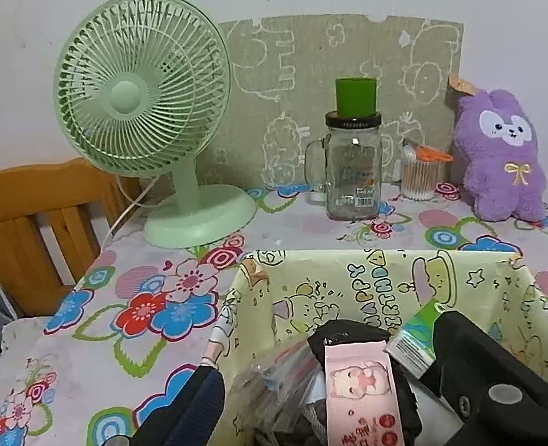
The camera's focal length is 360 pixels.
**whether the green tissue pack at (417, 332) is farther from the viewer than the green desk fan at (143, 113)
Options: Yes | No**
No

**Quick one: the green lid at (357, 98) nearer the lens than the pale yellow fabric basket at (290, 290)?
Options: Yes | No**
No

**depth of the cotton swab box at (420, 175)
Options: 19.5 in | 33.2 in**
19.5 in

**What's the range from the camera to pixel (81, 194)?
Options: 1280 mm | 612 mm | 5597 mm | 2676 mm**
612 mm

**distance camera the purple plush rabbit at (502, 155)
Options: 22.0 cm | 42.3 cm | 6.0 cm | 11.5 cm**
42.3 cm

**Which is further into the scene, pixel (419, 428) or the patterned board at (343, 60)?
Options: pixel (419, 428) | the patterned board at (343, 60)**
the patterned board at (343, 60)

